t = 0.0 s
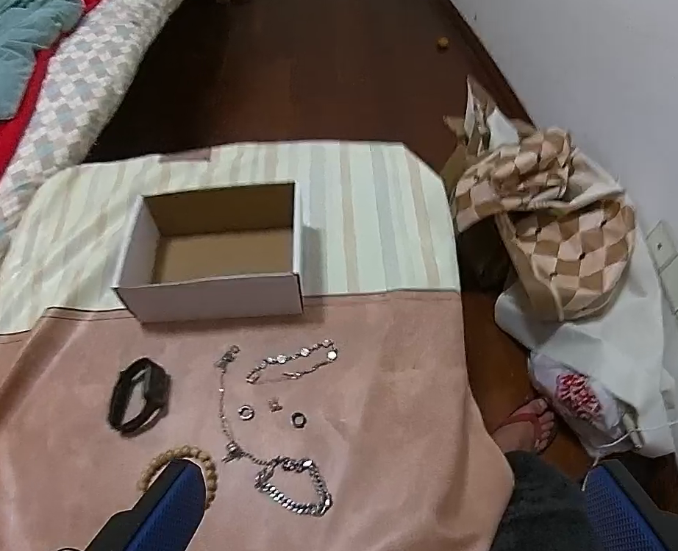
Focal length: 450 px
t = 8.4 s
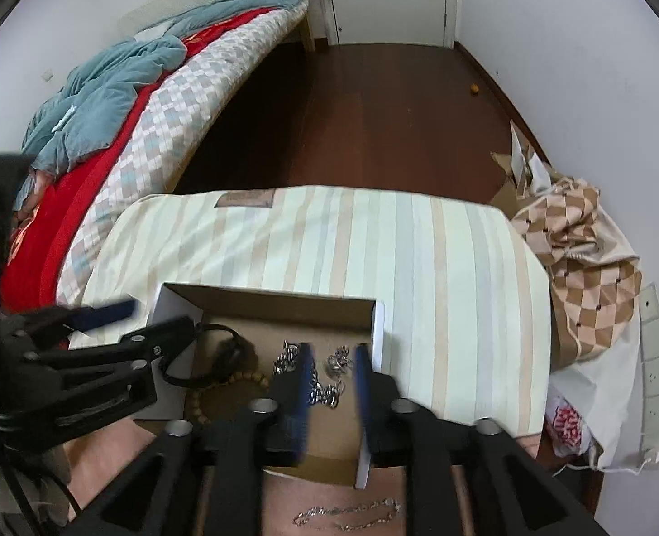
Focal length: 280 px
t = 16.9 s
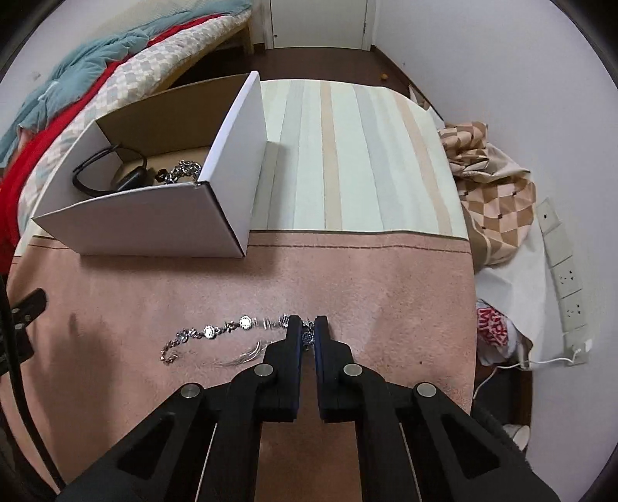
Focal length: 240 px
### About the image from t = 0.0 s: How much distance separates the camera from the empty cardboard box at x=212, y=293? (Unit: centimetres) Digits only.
41.7

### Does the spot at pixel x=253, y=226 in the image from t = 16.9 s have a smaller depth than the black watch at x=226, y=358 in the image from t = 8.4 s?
yes

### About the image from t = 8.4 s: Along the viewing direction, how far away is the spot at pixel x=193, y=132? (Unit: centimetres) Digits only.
49.9

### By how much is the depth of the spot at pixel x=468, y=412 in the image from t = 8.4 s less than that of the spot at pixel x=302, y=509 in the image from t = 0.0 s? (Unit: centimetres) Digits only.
15.8

